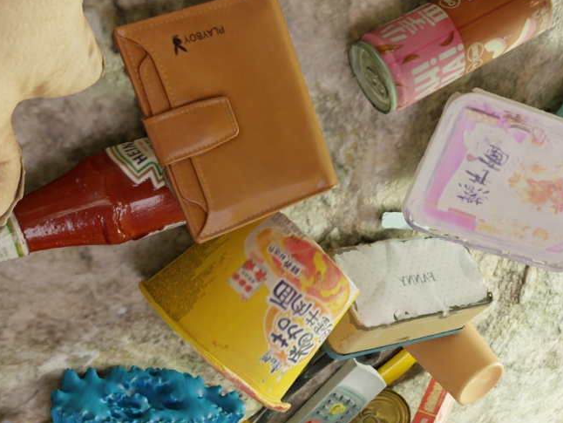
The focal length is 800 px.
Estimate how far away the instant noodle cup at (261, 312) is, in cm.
59.7
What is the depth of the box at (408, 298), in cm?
72.7
